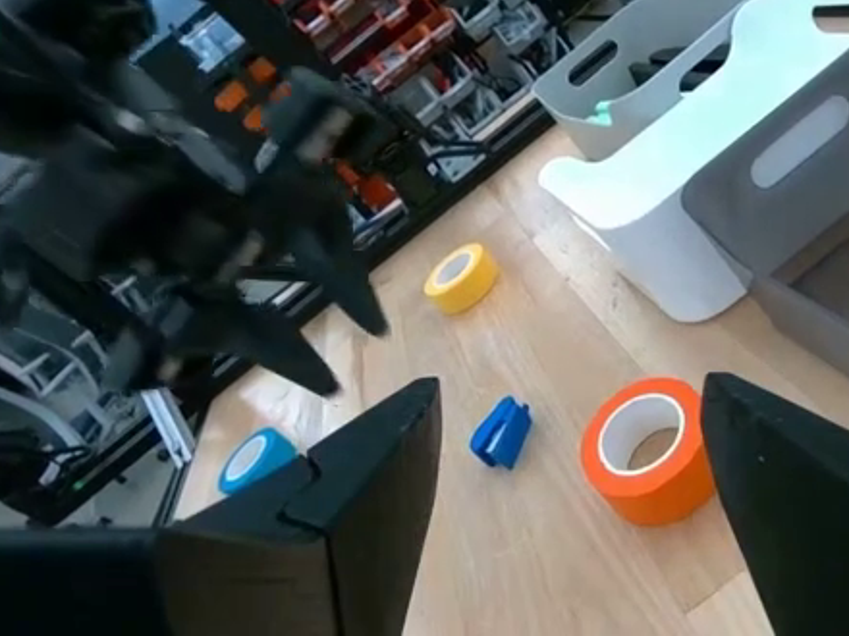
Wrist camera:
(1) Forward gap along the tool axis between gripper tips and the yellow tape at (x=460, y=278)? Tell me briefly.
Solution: Still 386 millimetres.
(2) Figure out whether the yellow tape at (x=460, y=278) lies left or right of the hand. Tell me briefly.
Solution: Left!
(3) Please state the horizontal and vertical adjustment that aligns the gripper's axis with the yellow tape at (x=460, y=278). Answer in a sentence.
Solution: Go 52 millimetres to the left and 112 millimetres down.
